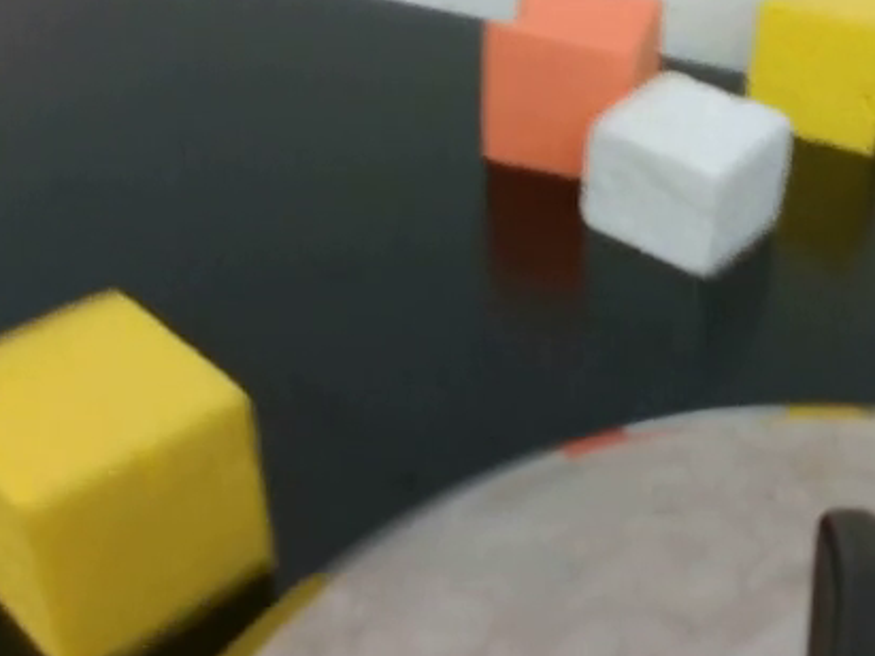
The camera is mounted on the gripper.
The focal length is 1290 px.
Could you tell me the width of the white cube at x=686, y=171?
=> 4.9 centimetres, roughly.
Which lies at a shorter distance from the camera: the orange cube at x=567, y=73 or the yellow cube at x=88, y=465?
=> The yellow cube is closer to the camera.
